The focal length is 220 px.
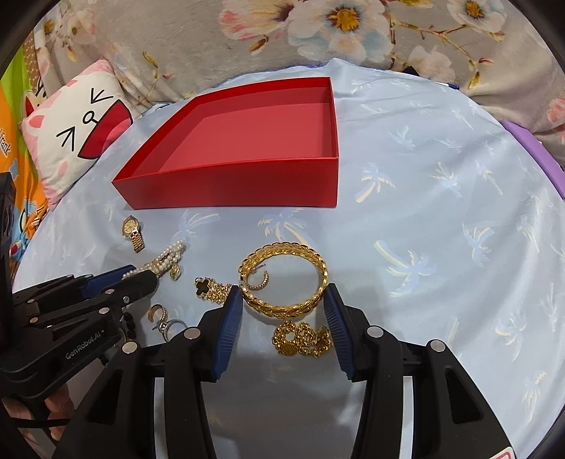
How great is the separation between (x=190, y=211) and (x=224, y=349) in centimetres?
16.1

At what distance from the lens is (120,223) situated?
8.47 inches

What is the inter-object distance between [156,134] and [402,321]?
347mm

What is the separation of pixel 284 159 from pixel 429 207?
0.132m

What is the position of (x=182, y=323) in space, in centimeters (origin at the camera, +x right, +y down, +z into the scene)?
(-7.2, 6.1, 13.5)

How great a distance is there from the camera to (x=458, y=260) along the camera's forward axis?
5.09 inches

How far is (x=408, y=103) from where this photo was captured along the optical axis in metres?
0.262

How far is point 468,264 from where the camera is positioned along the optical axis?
0.410 feet

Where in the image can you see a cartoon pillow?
(77, 138)

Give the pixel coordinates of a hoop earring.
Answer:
[257,278]

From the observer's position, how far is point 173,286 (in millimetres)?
154

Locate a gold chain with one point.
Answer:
(300, 339)

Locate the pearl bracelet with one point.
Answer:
(169, 255)

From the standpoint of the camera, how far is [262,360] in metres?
0.116

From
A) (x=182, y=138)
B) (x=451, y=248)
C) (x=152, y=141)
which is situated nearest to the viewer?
(x=451, y=248)

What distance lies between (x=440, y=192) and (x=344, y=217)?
0.107 metres

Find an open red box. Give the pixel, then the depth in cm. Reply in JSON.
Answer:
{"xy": [230, 186], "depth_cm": 17.5}

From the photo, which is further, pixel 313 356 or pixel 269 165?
pixel 269 165

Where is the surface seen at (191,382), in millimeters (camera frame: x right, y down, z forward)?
(-27, 42, 50)

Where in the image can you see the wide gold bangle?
[282,250]

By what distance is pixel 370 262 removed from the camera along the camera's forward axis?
144 mm

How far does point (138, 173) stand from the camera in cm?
22.6
